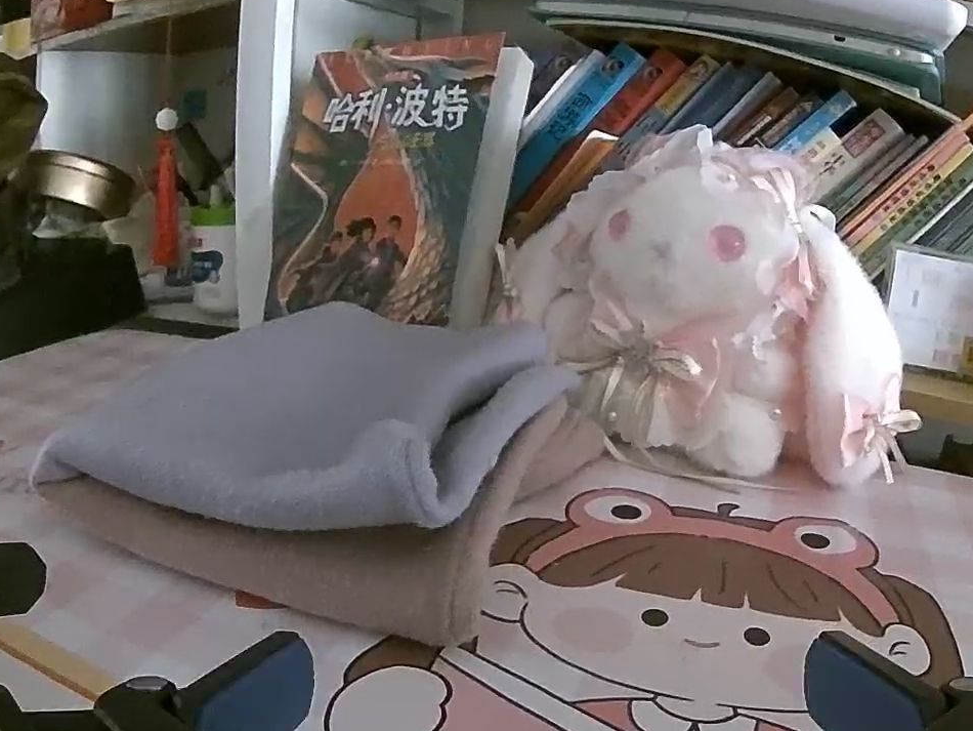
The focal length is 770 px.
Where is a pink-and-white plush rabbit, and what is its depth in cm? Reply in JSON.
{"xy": [708, 301], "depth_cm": 37.2}
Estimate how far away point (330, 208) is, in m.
0.49
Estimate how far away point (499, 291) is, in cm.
47.8
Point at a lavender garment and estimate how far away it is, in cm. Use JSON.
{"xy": [332, 417], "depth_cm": 27.6}
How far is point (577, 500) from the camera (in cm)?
35.9
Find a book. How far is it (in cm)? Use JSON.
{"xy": [388, 205], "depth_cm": 46.7}
